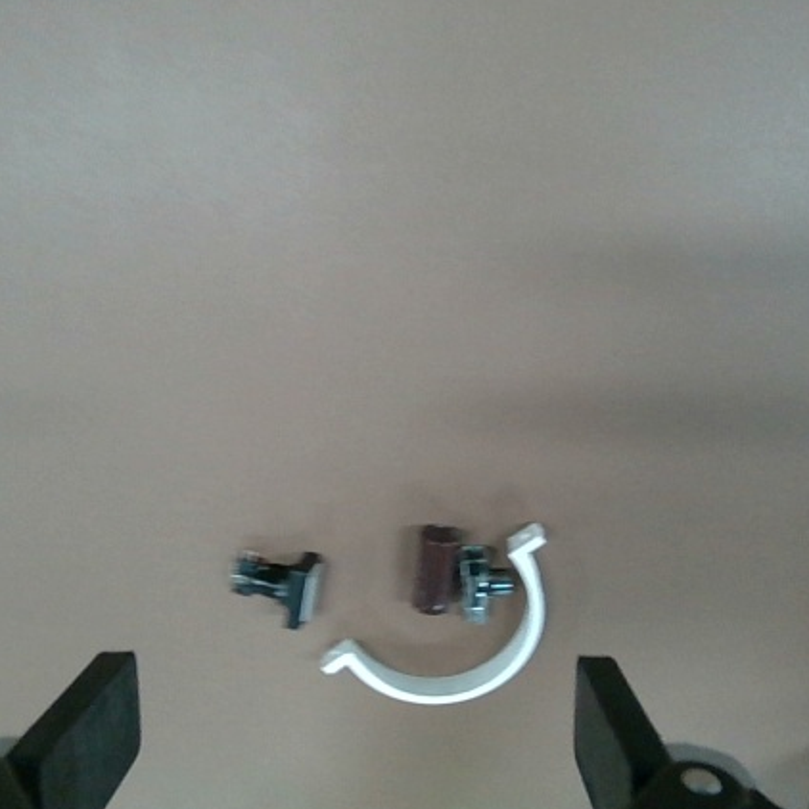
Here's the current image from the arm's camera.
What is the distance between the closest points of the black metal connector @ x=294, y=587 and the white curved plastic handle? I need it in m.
0.037 m.
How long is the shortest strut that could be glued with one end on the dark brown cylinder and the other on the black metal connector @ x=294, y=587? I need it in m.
0.070 m.
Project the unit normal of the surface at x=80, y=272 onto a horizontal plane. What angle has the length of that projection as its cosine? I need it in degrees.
90°.
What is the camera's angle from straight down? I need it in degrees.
16°.
